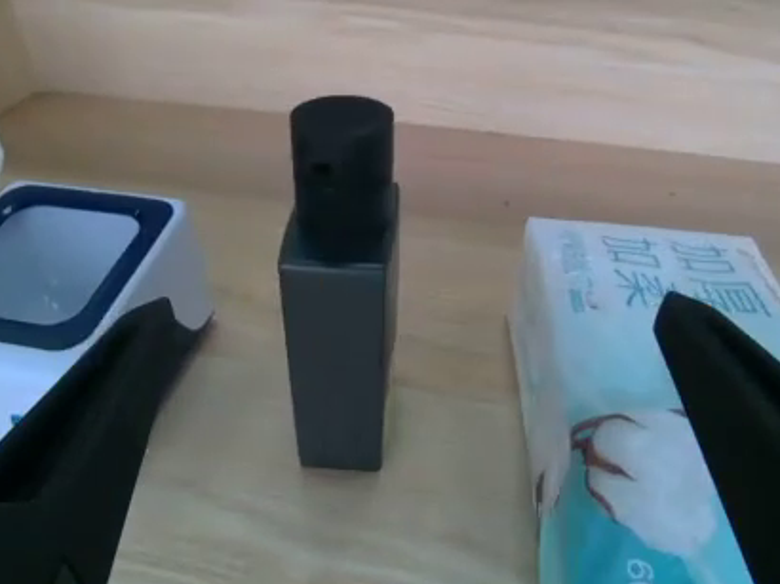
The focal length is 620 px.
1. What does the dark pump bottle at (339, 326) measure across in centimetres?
3
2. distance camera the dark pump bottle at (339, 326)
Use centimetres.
19
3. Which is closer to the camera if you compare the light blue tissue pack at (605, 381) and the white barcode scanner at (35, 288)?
light blue tissue pack
